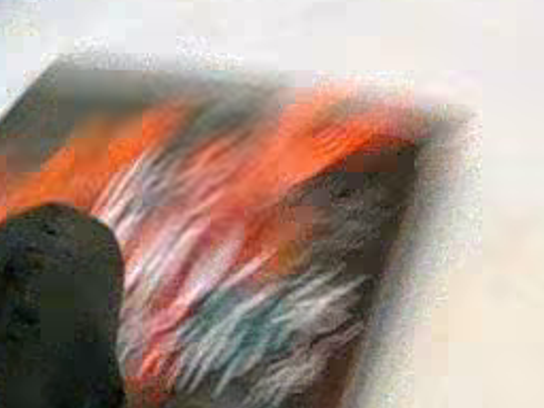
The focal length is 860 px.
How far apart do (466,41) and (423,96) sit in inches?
1.24

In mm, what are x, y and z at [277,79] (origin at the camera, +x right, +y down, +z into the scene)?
(2, -41, 287)

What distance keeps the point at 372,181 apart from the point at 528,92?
68 millimetres

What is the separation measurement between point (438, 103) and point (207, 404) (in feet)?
0.41

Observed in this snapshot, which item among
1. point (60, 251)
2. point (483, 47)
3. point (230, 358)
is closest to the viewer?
point (60, 251)

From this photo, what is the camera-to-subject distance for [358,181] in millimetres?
239

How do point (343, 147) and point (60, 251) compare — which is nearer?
point (60, 251)

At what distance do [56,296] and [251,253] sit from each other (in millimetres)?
149

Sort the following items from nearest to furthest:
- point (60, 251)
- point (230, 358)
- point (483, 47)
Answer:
point (60, 251) → point (230, 358) → point (483, 47)

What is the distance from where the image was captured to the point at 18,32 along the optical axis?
1.073 ft

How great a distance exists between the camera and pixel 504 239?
23.5cm

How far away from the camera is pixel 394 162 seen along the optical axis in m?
0.24

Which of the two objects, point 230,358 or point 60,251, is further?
point 230,358

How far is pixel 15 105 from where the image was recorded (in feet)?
0.95

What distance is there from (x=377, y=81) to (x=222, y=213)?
7.7 centimetres

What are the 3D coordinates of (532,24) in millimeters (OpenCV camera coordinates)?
(89, -61, 292)

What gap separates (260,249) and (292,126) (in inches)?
1.87

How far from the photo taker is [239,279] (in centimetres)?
22.4

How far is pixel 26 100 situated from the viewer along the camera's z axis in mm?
291

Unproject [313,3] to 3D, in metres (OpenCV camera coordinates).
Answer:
(0.015, -0.074, 0.315)

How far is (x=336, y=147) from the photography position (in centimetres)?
25.0

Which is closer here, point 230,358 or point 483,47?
point 230,358

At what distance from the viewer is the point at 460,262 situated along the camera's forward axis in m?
0.23
